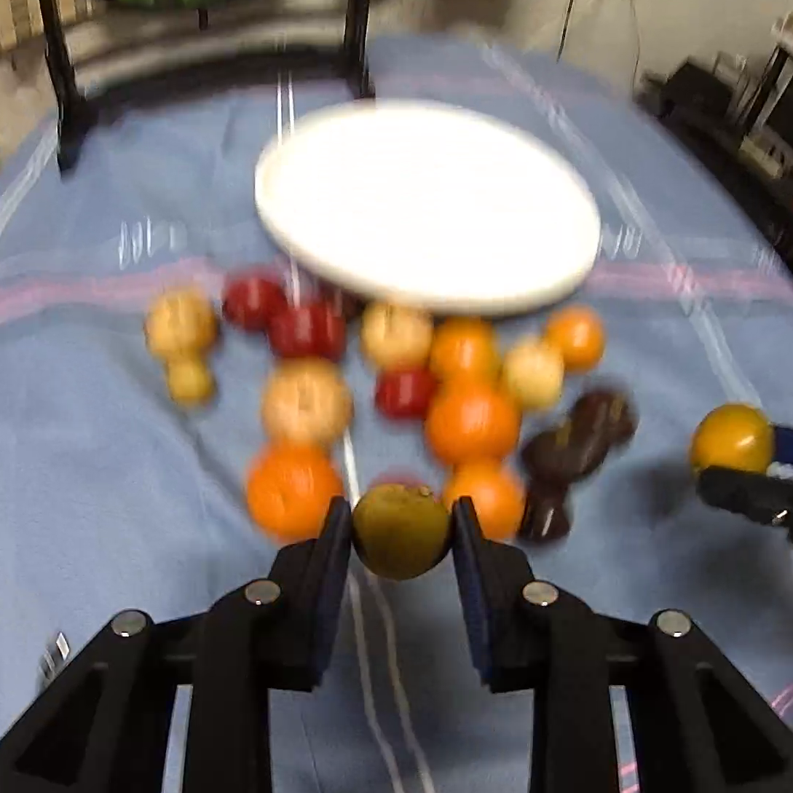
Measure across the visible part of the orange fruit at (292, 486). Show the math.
Real size ≈ 4.3 cm
Edges: (267, 531), (316, 447)
Size in pixels = sqrt((316 - 267)^2 + (531 - 447)^2) = 97 px
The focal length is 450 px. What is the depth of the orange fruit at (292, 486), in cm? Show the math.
Distance from the camera = focal length * real size / size in pixels = 450 * 4.3 / 97 = 19.9 cm
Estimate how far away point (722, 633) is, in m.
0.184
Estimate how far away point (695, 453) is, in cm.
15.3
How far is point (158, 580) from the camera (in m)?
0.177
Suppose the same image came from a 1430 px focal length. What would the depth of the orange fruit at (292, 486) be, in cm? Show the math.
Distance from the camera = focal length * real size / size in pixels = 1430 * 4.3 / 97 = 63.4 cm
